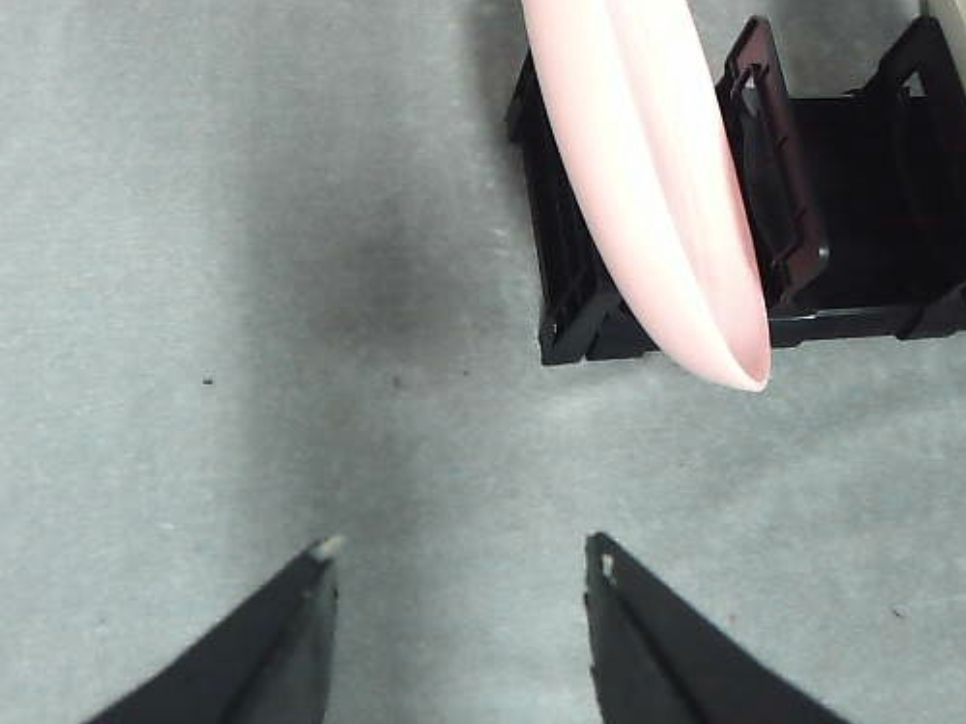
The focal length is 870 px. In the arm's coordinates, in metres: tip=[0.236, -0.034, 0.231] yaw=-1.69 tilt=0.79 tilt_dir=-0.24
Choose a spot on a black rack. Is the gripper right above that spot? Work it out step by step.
Black rack: at (880, 228)
Going straight down, the gripper lands at: (398, 679)
Offset right in the picture ≈ 0.204 m
Offset up in the picture ≈ 0.183 m
Picture right, in the arm's axes = (cos(yaw), sin(yaw)) = (cos(-1.69), sin(-1.69)) = (-0.119, -0.993)
Picture up, in the arm's axes = (-sin(yaw), cos(yaw)) = (0.993, -0.119)
Move = offset right × picture right + offset up × picture up = 0.204 × (-0.119, -0.993) + 0.183 × (0.993, -0.119) = (0.157, -0.224) m
Target = tip + move = (0.236, -0.034) + (0.157, -0.224) = (0.393, -0.258) m
Distance to move = √(0.157² + (-0.224)²) = 0.274 m
Lined up (within 0.02 m)? 0.274 ≥ 0.02, so no
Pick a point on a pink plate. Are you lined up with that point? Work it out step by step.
Pink plate: at (665, 236)
Going straight down, the gripper lands at: (398, 679)
Offset right in the picture ≈ 0.061 m
Offset up in the picture ≈ 0.098 m
Picture right, in the arm's axes = (cos(yaw), sin(yaw)) = (cos(-1.69), sin(-1.69)) = (-0.119, -0.993)
Picture up, in the arm's axes = (-sin(yaw), cos(yaw)) = (0.993, -0.119)
Move = offset right × picture right + offset up × picture up = 0.061 × (-0.119, -0.993) + 0.098 × (0.993, -0.119) = (0.090, -0.072) m
Target = tip + move = (0.236, -0.034) + (0.090, -0.072) = (0.326, -0.106) m
Distance to move = √(0.090² + (-0.072)²) = 0.115 m
Lined up (within 0.02 m)? 0.115 ≥ 0.02, so no
